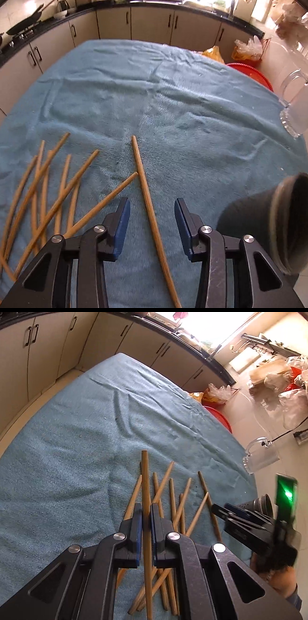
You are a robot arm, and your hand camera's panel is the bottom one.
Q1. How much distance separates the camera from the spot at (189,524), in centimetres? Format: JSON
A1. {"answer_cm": 22.8}

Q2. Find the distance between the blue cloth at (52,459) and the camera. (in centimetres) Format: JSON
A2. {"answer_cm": 14.8}

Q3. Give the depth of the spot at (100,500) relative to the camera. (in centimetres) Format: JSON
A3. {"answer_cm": 16.5}

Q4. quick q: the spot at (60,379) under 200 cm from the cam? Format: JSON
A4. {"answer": true}

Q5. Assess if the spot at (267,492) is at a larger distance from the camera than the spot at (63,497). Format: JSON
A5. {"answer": true}

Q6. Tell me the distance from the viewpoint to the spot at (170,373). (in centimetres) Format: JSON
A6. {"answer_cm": 117.1}

